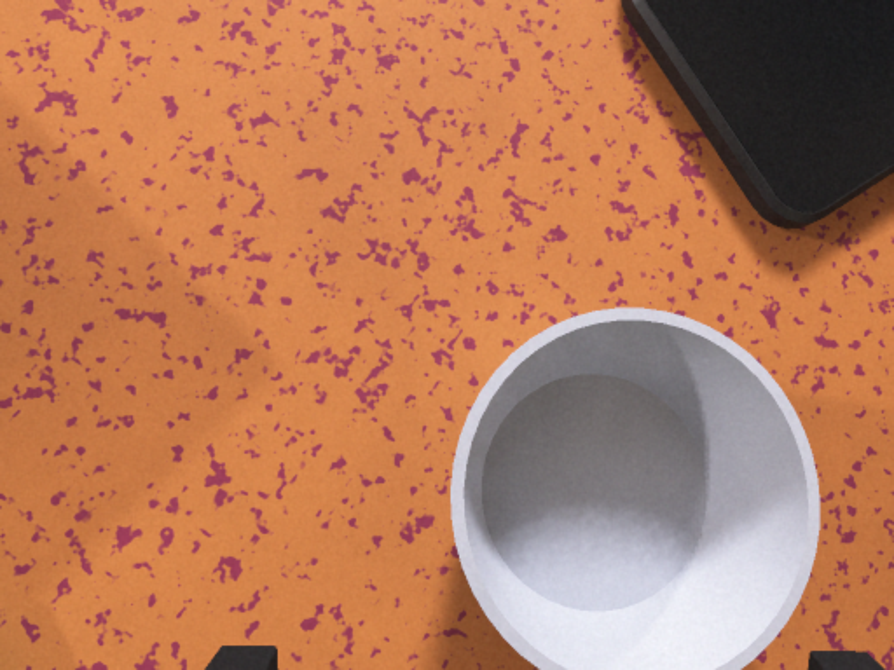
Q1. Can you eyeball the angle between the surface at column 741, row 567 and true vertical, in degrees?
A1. 18

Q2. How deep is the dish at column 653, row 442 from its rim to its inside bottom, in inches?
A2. 1.0

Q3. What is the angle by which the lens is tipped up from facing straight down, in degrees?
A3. 12

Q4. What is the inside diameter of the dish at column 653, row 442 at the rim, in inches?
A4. 2.5

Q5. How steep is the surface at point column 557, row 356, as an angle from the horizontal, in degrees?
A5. 73

